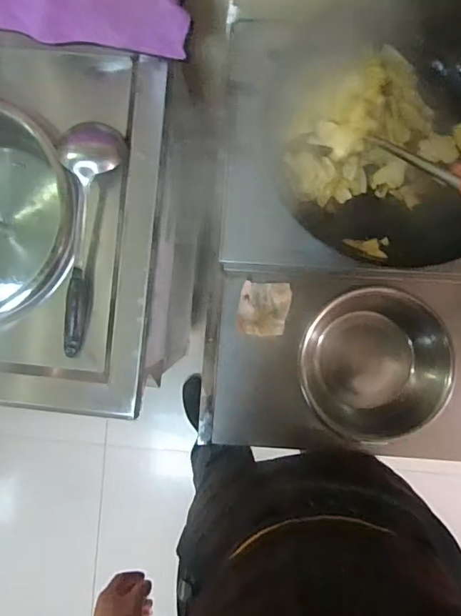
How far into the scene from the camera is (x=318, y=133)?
667 millimetres

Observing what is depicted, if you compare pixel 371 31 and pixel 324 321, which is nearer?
pixel 371 31

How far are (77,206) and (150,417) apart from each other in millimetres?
1057

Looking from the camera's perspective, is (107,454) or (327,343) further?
(107,454)

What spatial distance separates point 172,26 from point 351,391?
0.791 meters

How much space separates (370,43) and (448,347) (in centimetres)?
50.7

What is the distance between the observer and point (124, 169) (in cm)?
69.5

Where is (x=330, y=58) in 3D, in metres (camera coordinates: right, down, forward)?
(0.154, -0.381, 0.729)

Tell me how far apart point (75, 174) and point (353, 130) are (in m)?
0.387

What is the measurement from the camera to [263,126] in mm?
783

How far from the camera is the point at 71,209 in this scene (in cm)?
69.2

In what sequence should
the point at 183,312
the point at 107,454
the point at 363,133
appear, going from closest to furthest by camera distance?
the point at 363,133 → the point at 183,312 → the point at 107,454

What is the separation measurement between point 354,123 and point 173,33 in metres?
0.260

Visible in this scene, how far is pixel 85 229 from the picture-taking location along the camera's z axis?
69.3 centimetres

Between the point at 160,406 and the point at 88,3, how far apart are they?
127.2 cm

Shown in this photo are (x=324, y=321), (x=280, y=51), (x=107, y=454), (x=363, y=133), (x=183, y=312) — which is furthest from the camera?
(x=107, y=454)

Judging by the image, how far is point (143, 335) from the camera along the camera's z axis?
0.701m

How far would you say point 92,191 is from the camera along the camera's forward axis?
27.20 inches

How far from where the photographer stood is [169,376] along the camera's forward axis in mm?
1653

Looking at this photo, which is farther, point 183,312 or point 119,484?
point 119,484

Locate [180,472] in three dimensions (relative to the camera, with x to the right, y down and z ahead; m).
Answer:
(-0.175, 0.572, 1.656)

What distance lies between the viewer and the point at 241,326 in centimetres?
86.8

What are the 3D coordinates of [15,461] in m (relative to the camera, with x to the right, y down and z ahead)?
(-0.976, 0.694, 2.160)
